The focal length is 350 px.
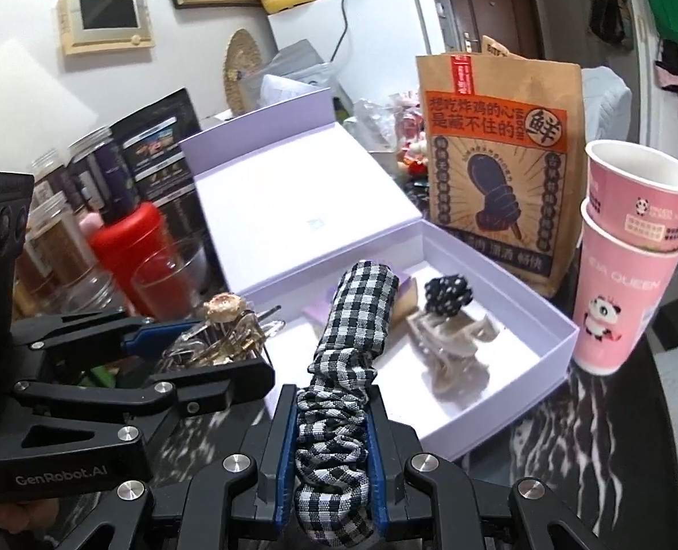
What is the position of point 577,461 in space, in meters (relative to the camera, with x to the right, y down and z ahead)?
(0.174, 0.129, 0.184)

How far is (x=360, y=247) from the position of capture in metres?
0.372

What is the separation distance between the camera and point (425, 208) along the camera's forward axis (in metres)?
0.506

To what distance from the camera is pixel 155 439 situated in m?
0.091

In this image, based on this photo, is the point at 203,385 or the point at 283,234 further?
the point at 283,234

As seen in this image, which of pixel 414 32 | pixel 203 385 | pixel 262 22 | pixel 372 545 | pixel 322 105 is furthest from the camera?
pixel 262 22

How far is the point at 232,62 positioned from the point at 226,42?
328 millimetres

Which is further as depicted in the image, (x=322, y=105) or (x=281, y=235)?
(x=322, y=105)

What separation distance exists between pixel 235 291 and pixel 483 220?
261mm

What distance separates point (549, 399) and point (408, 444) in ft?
0.709

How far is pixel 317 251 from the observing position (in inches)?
14.39

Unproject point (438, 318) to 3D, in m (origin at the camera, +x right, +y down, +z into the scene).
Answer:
(0.075, 0.032, 0.257)

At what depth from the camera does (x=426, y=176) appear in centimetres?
58.0

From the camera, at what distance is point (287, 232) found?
381 millimetres

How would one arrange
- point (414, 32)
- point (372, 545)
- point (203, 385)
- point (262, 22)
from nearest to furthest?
point (203, 385) → point (372, 545) → point (414, 32) → point (262, 22)

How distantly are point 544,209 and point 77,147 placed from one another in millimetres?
499

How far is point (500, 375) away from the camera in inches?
10.30

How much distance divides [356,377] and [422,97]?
0.294 meters

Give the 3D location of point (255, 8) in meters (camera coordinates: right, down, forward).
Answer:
(-0.281, -0.947, 0.956)

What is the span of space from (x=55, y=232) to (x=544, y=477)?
0.514 m

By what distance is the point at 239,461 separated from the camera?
7.4cm

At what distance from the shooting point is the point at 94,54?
0.458 m

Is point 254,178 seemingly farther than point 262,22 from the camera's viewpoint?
No
